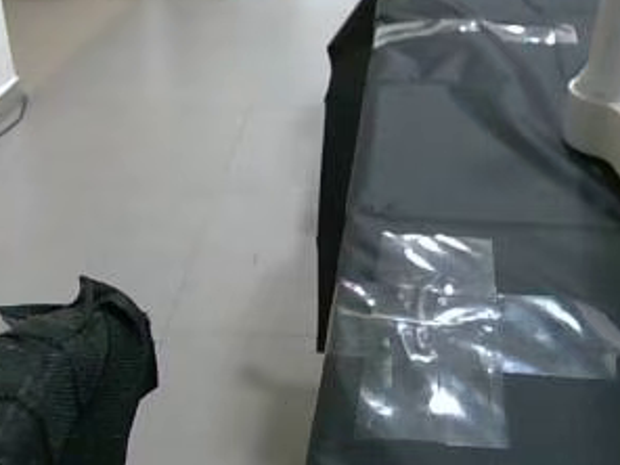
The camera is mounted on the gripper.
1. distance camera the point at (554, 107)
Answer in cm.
The point at (554, 107) sits about 59.7 cm away.
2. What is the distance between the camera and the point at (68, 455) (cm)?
The point at (68, 455) sits about 7.8 cm away.
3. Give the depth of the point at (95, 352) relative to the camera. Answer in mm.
That's 86 mm.
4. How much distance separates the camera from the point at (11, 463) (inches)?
Roughly 2.7 in from the viewpoint.
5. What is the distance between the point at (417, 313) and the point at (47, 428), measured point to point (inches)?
About 12.5 in apart.
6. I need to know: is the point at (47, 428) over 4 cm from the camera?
yes
